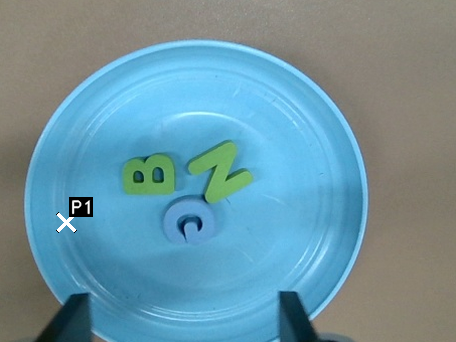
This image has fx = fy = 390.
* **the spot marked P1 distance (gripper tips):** 11 cm
